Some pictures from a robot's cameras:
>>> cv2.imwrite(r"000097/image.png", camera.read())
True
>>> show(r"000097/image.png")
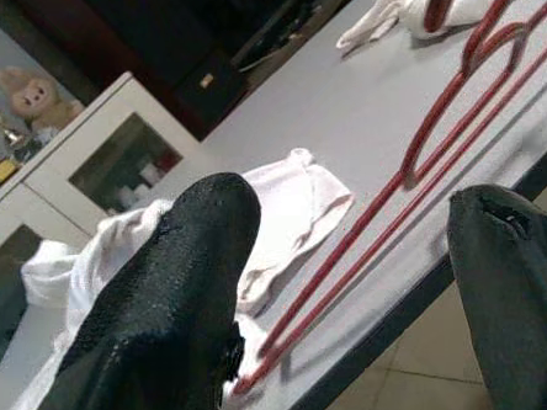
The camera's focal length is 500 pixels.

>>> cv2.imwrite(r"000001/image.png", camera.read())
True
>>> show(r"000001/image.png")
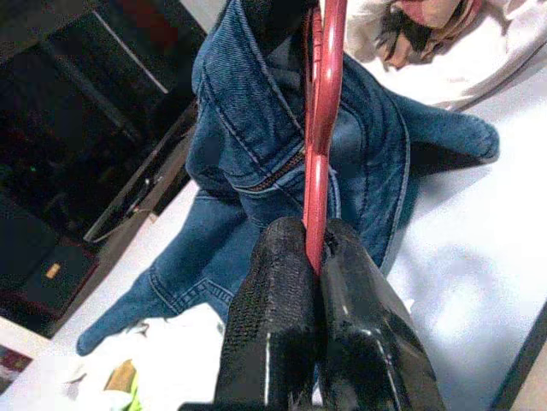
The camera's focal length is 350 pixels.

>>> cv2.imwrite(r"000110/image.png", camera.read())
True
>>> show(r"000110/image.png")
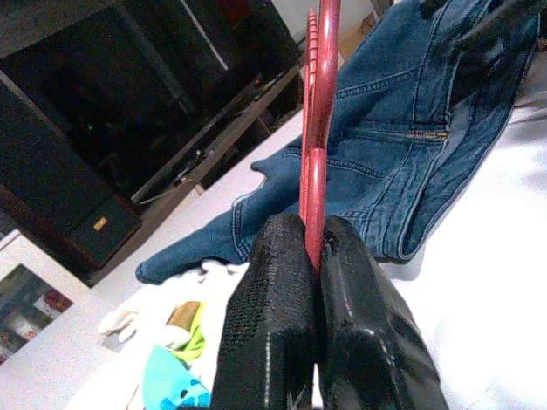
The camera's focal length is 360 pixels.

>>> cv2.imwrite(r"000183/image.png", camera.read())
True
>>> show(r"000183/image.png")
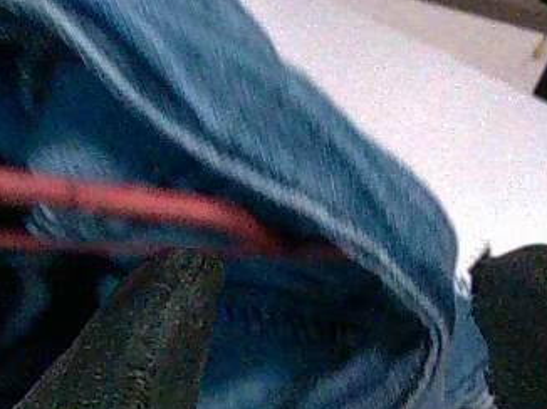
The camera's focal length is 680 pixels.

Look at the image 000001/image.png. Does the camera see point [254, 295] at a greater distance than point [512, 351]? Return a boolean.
false
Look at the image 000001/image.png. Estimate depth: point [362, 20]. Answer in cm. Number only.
38.8
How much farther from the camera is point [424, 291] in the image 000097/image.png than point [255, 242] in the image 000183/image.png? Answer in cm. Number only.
17.2
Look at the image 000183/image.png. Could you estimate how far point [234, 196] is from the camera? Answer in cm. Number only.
9.6
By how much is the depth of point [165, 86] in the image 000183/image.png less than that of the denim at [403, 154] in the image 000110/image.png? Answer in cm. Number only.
27.9
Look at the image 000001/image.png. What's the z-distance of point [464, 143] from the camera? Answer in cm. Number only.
24.3
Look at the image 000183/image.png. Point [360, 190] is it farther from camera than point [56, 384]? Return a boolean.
true
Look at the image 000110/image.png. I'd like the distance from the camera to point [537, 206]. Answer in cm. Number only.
23.9
